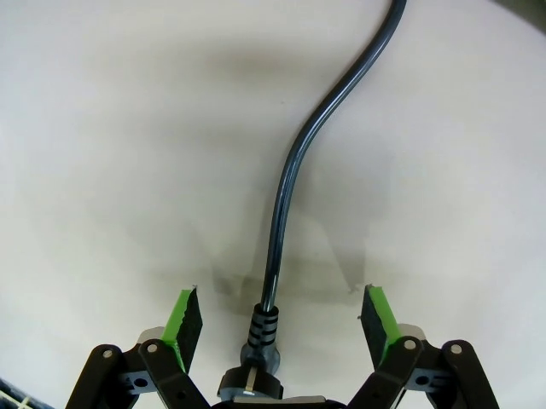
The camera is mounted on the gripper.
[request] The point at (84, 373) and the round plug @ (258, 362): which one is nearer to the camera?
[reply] the point at (84, 373)
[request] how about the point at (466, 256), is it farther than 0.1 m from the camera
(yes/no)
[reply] yes
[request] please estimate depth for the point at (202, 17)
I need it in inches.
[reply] roughly 4.5 in
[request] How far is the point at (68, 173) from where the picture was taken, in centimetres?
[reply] roughly 14.1 cm
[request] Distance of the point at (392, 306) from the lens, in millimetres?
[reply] roughly 161 mm
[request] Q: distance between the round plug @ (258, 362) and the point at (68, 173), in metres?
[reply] roughly 0.144 m
